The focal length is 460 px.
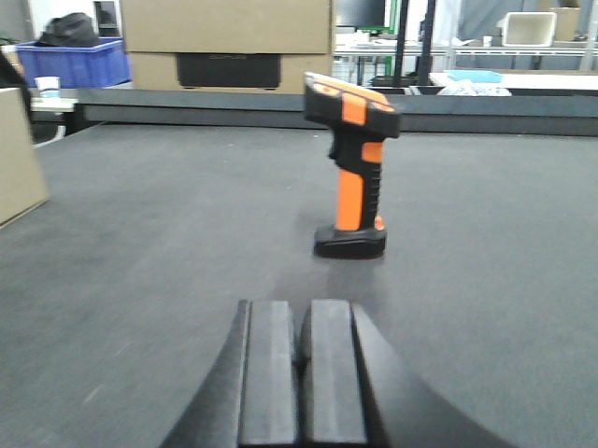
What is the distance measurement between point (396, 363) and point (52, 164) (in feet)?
2.75

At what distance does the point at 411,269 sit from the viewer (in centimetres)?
46.3

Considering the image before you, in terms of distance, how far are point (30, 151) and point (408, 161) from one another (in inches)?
23.03

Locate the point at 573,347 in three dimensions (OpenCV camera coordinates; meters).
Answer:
(0.206, 0.103, 0.353)

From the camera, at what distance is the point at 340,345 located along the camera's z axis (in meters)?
0.09

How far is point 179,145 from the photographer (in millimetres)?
929

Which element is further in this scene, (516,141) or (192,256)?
(516,141)

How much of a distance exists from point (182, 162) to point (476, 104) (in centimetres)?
64.4

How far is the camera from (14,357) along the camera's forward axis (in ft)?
1.10

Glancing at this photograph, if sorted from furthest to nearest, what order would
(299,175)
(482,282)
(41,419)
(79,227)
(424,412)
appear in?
(299,175) → (79,227) → (482,282) → (41,419) → (424,412)

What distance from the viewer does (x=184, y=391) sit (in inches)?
12.06

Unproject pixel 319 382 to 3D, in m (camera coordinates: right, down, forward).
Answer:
(0.004, 0.031, 0.085)

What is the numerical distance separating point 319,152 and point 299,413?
82.1 cm

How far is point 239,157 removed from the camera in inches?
33.54

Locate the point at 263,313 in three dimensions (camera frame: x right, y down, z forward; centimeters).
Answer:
(-0.8, 2.3, 10.4)

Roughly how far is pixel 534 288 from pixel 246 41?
0.84 m

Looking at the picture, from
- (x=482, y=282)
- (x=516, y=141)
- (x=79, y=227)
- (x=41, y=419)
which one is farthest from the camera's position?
(x=516, y=141)

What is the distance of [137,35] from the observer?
3.496 ft

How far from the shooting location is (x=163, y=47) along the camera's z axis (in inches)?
42.17

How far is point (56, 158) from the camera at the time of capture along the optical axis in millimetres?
834

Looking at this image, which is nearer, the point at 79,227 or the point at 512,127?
the point at 79,227

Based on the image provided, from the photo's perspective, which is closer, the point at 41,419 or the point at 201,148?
the point at 41,419

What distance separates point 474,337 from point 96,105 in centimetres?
102.0
